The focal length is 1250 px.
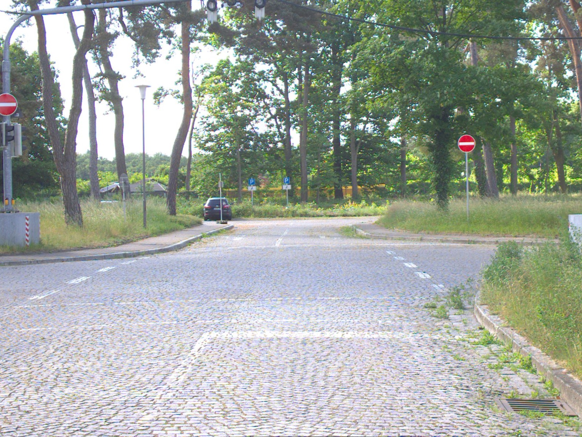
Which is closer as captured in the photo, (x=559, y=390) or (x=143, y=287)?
(x=559, y=390)

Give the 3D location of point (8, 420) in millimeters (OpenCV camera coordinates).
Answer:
(-1934, 1372, 8582)

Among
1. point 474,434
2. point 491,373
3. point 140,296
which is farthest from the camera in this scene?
point 140,296

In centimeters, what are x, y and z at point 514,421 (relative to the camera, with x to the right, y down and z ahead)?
(156, 140, 864)

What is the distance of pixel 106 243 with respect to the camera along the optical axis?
36338mm

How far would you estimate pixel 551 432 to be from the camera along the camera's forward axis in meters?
8.41

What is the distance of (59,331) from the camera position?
47.3 feet

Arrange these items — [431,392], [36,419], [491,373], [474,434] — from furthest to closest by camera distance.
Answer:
[491,373] → [431,392] → [36,419] → [474,434]

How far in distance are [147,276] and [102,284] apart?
6.58ft

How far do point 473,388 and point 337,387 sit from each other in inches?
43.5

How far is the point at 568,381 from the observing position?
9.90 metres

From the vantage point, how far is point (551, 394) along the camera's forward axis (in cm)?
984

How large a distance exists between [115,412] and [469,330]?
6351 millimetres

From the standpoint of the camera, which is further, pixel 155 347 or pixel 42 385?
pixel 155 347

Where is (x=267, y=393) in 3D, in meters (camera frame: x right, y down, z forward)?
(-0.18, 1.32, 9.46)

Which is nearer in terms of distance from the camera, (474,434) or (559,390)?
(474,434)

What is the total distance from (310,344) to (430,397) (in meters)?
3.34

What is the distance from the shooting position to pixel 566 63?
257 ft

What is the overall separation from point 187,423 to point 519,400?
9.42 feet

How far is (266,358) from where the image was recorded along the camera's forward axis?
11.4m

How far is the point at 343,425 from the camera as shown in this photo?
823cm

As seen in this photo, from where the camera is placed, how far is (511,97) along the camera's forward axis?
45.8 metres

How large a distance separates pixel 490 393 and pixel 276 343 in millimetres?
3228
